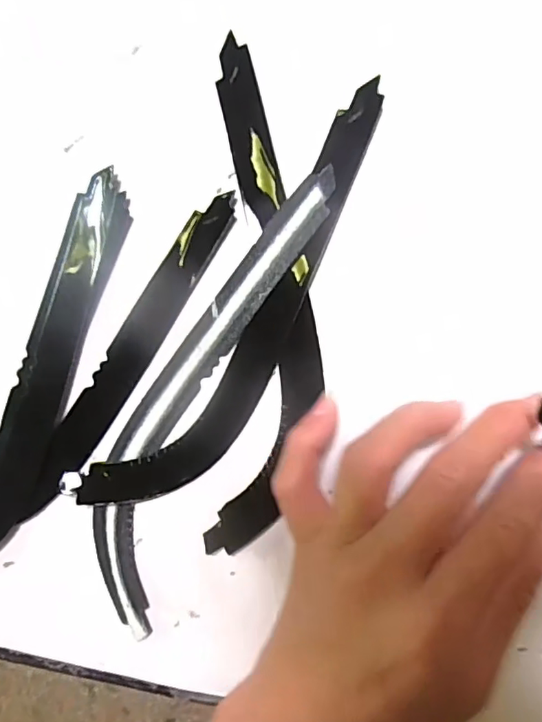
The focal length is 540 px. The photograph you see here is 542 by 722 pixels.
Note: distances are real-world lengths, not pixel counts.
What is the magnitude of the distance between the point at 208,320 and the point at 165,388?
0.035 m

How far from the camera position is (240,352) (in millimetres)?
222

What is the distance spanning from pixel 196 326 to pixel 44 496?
3.97 inches

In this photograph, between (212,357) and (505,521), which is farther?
(212,357)

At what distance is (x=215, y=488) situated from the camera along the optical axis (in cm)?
22.8

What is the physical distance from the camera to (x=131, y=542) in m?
0.233

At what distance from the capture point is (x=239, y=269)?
0.221m

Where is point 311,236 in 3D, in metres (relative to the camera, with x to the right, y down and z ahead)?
(0.016, -0.049, 0.213)

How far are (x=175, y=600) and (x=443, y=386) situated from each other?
14.6 centimetres

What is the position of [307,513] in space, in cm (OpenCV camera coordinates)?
(1.3, 5.6, 19.7)

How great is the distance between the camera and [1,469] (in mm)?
237

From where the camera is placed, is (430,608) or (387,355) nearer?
(430,608)

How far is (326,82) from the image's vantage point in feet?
0.708

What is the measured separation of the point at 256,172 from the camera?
22.1 cm

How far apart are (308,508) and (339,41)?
0.595 ft

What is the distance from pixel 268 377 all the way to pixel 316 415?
0.094ft

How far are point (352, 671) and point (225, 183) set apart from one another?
7.22 inches

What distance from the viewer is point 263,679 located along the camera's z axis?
0.198 m

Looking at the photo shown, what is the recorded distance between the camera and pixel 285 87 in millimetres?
219

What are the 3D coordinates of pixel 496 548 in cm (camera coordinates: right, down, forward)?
(6.9, 5.7, 16.4)

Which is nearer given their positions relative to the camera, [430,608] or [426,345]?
[430,608]
